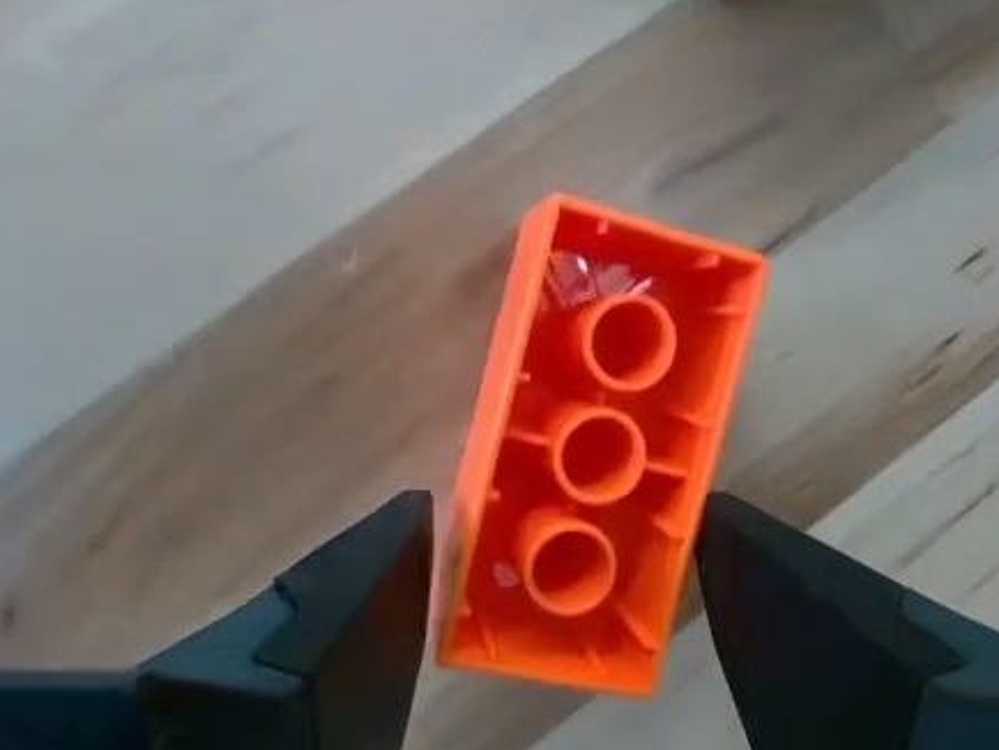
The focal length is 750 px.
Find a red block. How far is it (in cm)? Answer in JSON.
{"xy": [601, 440], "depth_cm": 10.3}
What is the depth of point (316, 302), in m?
0.118
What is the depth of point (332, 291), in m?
0.119
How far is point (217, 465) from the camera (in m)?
0.119
